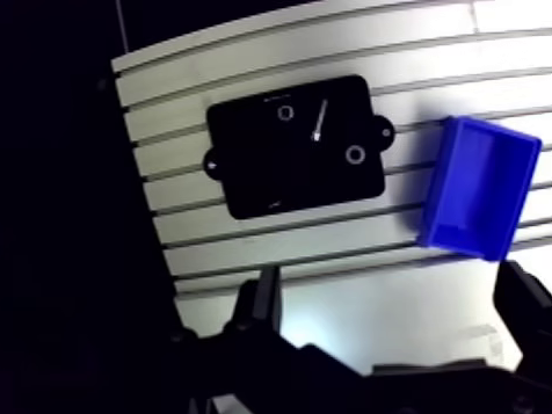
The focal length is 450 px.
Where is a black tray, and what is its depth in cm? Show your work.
Pixel: (267, 186)
Opposite edges: (204, 165), (394, 130)
Apparent size = sqrt((394 - 204)^2 + (165 - 130)^2) = 193 px
Physical size ≈ 24.2 cm
Distance from the camera = focal length * physical size / apparent size = 450 * 24.2 / 193 = 56.4 cm
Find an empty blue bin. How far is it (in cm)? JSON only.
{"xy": [479, 186], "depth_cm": 53.8}
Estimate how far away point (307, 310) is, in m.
0.606
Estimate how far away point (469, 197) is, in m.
0.545
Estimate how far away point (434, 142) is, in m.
0.528
